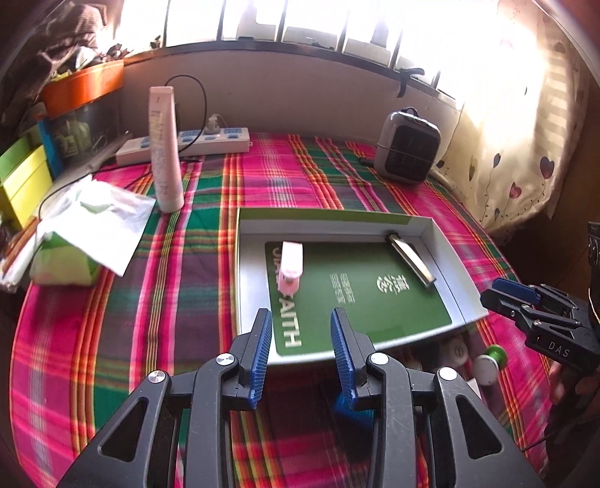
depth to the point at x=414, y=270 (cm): 24
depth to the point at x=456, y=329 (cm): 17
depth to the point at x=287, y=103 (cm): 46
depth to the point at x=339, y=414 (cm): 14
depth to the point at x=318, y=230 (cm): 25
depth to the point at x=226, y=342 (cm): 16
